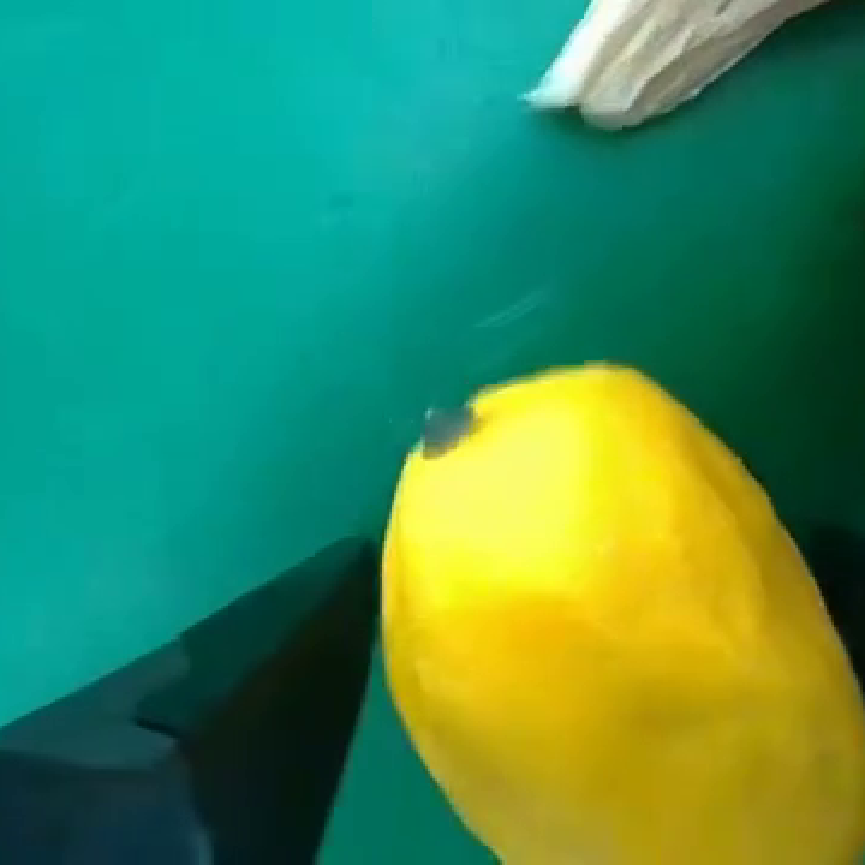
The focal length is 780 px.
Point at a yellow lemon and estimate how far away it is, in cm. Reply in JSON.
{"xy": [628, 688], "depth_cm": 7.8}
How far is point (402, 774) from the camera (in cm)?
13.3
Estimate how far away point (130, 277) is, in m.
0.11
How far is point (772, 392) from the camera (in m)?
0.11
